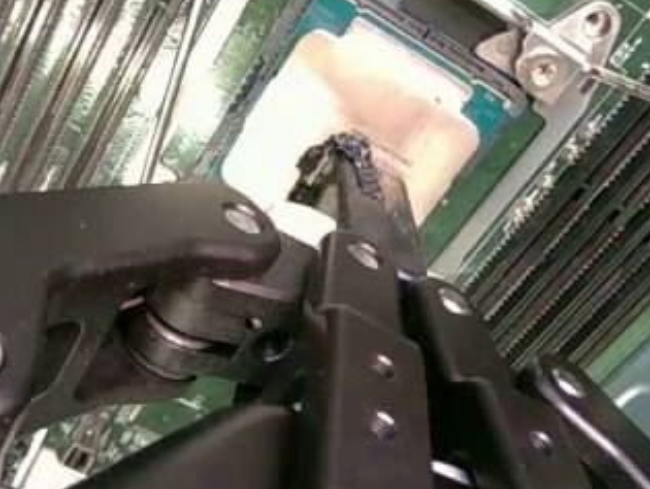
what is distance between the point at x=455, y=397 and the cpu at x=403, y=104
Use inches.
about 2.9 inches
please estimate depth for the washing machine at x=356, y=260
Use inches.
no washing machine in view
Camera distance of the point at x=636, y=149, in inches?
about 7.0 inches
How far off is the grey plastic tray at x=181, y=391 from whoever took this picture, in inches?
no grey plastic tray in view
